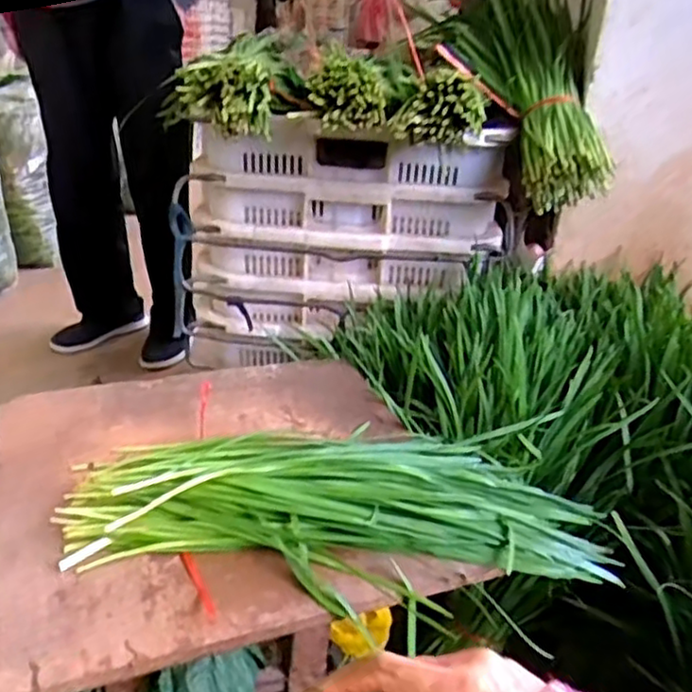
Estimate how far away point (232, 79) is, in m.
0.878
